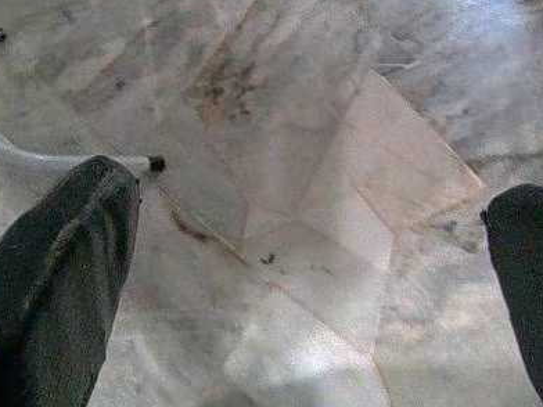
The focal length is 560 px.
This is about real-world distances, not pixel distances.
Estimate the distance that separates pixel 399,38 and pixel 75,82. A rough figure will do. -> 25 inches.
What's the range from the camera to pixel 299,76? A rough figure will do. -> 42 inches.
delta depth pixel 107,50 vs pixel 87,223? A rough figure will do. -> 40 inches.
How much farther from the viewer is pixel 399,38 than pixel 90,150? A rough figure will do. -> 7 inches.
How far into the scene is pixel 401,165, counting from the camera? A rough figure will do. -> 37 inches.
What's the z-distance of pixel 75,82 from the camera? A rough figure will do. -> 41 inches.
